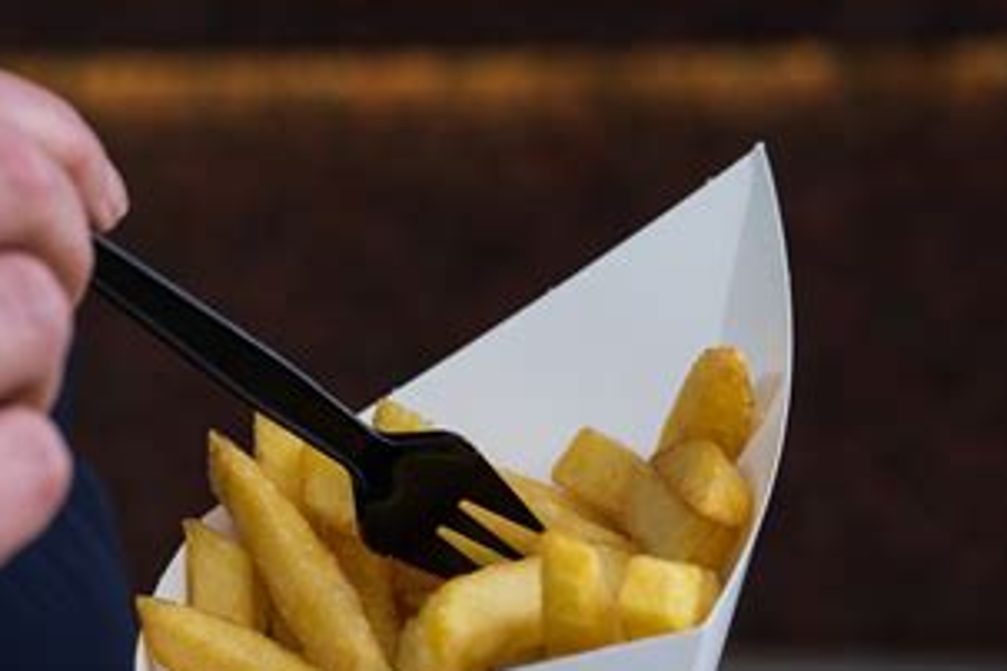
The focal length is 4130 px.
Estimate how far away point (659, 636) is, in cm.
63.8
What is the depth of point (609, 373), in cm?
74.7
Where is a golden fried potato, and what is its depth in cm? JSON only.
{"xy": [300, 576], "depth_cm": 66.7}
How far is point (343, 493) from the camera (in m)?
0.68
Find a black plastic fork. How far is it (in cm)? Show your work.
Pixel: (307, 410)
Opposite edges: (98, 250), (516, 556)
Size in pixels = sqrt((516 - 98)^2 + (556 - 250)^2) = 518 px
True size: about 8.3 cm
Distance = focal length * true size / size in pixels = 4130 * 8.3 / 518 = 66.2 cm
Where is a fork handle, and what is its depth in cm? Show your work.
Pixel: (230, 353)
Opposite edges: (98, 260), (360, 450)
Size in pixels = sqrt((360 - 98)^2 + (450 - 260)^2) = 324 px
True size: about 5.0 cm
Distance = focal length * true size / size in pixels = 4130 * 5.0 / 324 = 63.7 cm
